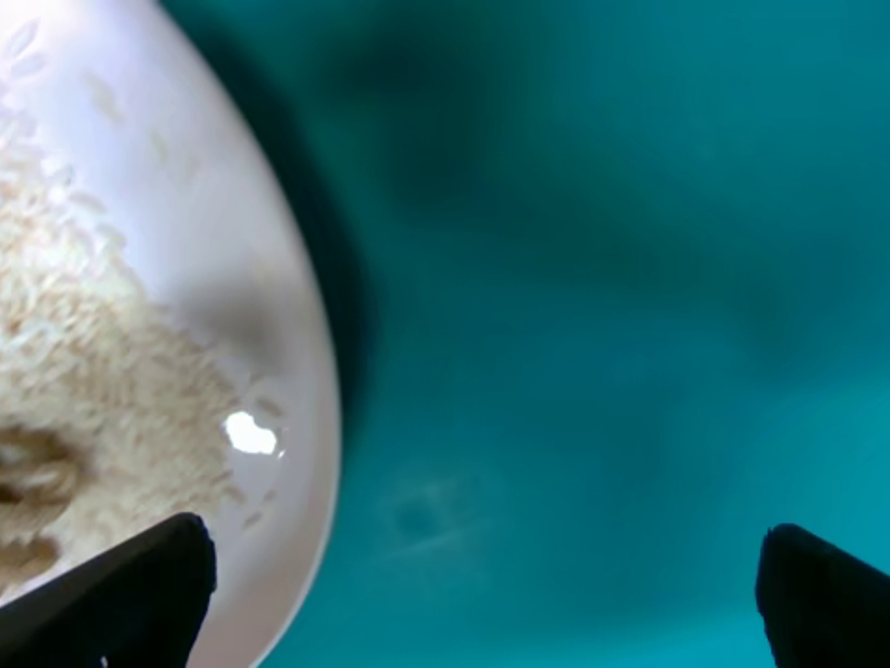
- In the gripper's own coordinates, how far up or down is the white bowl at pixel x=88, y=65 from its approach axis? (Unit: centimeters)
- up 6.9 centimeters
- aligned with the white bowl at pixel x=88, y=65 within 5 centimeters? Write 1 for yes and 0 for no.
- 0
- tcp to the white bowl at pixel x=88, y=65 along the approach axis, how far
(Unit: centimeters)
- ~4.1 centimeters
